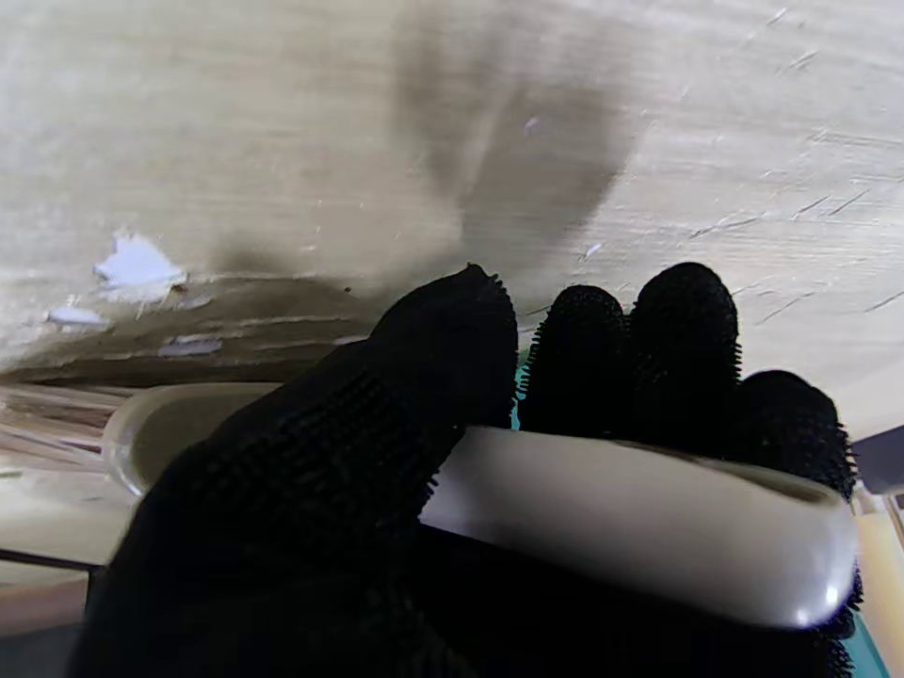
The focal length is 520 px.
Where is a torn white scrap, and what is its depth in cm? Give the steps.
Position in the image: (139, 274)
Opposite edges: (112, 254), (162, 298)
Apparent size = sqrt((162 - 112)^2 + (298 - 254)^2) = 67 px
Physical size: about 1.3 cm
Distance from the camera = focal length * physical size / apparent size = 520 * 1.3 / 67 = 10.1 cm
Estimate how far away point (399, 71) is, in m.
0.07
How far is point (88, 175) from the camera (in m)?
0.07
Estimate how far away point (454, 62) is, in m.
0.07
